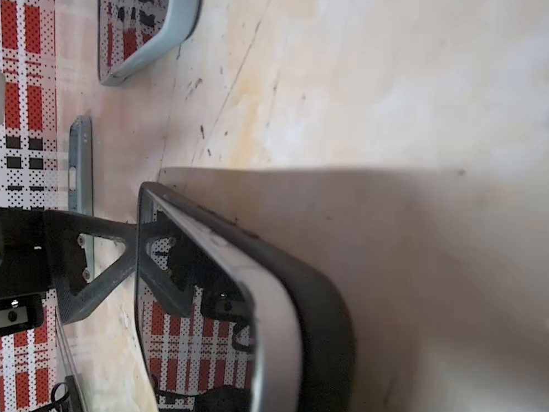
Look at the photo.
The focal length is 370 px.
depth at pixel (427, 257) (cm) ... 7.2
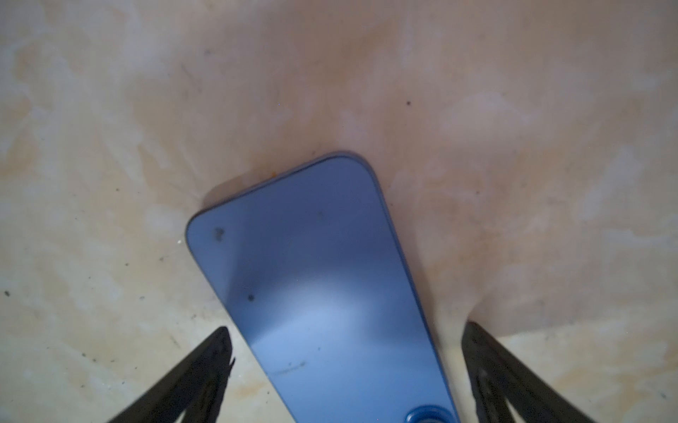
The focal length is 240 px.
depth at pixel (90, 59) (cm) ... 7.4
